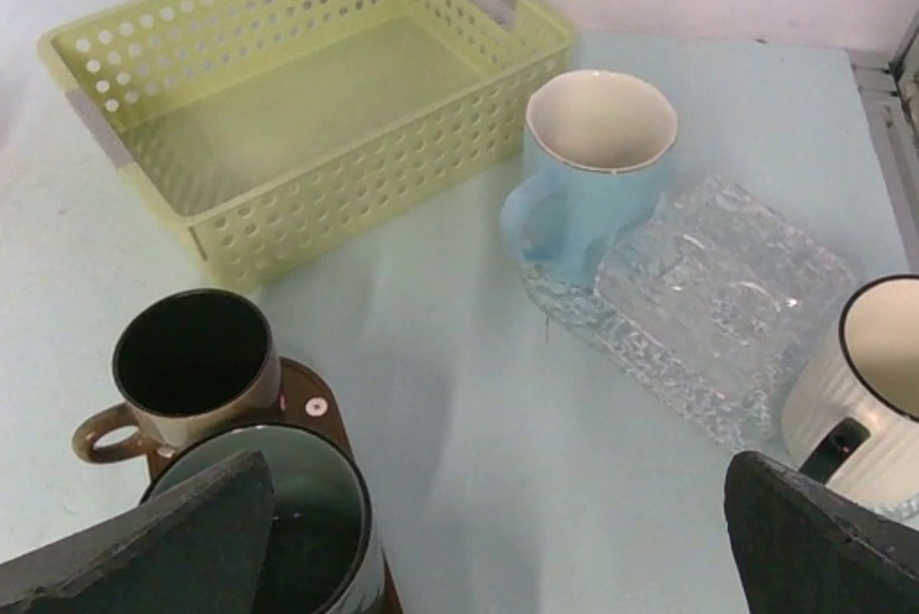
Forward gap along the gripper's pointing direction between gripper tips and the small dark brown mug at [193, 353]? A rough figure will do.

6 inches.

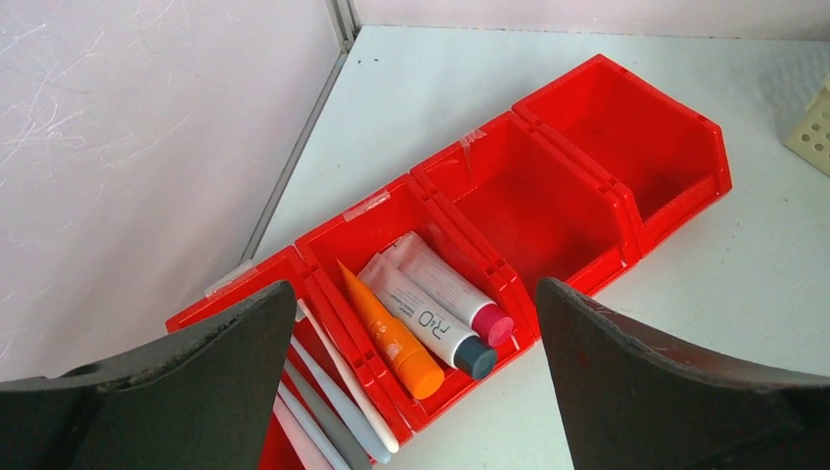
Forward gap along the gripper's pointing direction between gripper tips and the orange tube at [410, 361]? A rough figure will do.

2 inches.

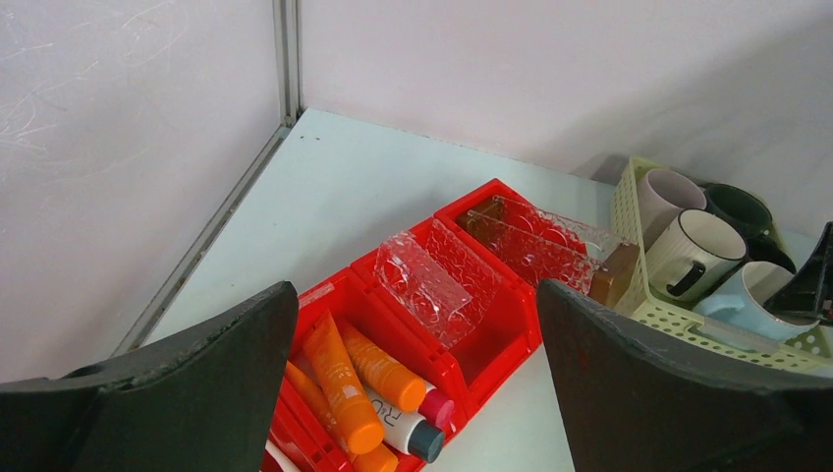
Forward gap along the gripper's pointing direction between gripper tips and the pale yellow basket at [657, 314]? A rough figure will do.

6 inches.

